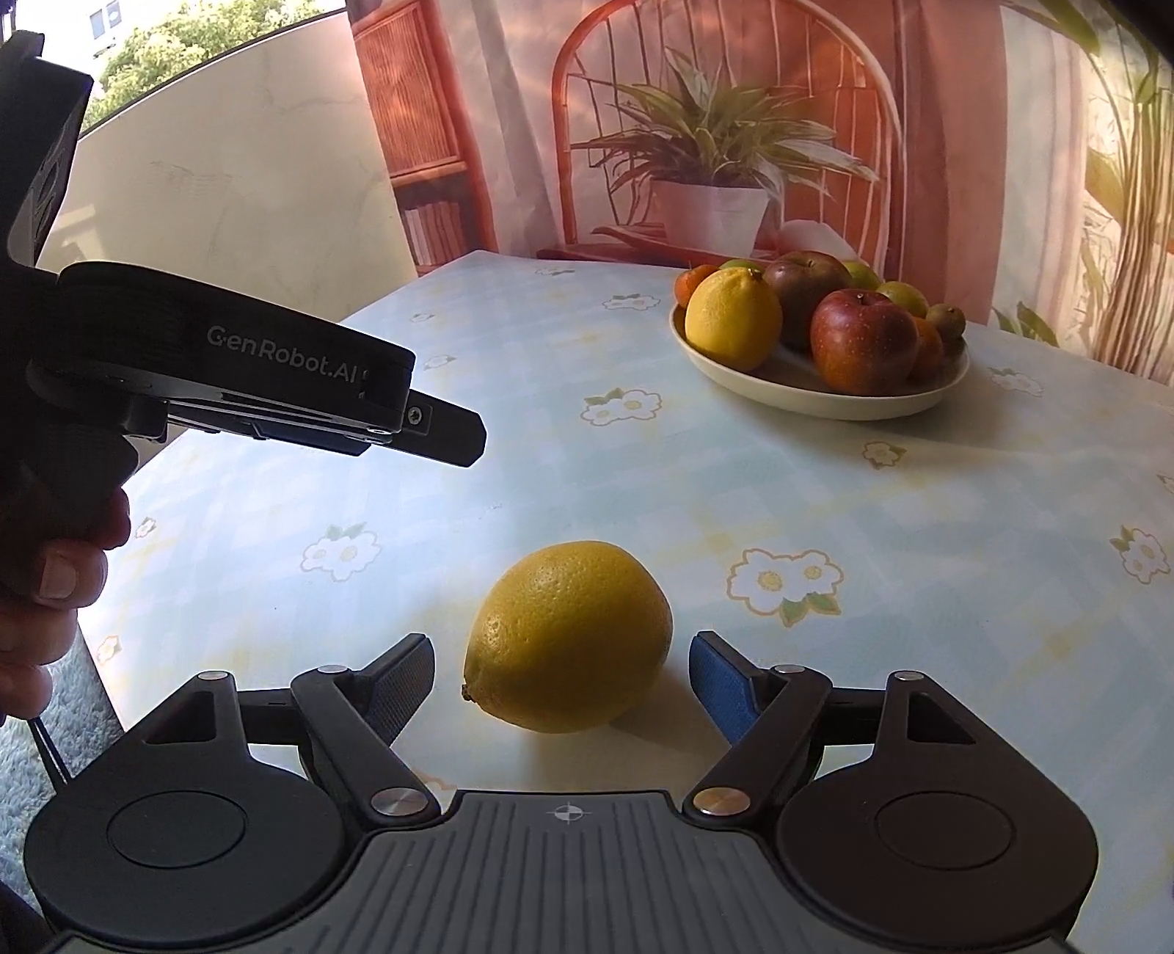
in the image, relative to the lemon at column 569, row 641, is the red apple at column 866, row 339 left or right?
right
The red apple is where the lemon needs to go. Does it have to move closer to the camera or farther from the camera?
farther
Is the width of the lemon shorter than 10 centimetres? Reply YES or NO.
YES.
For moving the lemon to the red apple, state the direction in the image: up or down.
up
